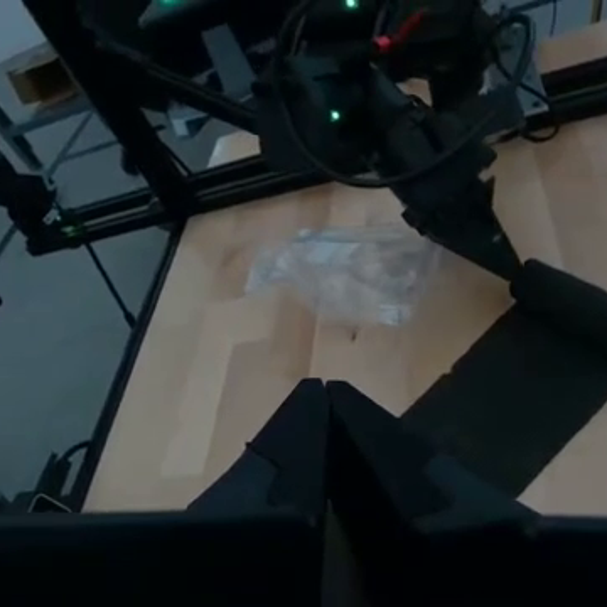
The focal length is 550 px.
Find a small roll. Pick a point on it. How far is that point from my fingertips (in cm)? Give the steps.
Where the fingertips would meet: at (325, 398), depth ≈ 10.9 cm
Small roll: at (558, 297), depth ≈ 39.9 cm
Ahead = object depth - fingertip depth = 39.9 - 10.9 = 29.0 cm
Right of the fingertips ≈ 20.0 cm
Down from the fingertips ≈ -2.5 cm
Distance = √(ahead² + right² + down²) = √(29.0² + 20.0² + (-2.5)²) = 35.3 cm
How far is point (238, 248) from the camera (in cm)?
65.1
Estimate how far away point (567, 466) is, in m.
0.350
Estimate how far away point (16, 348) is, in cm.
212.3
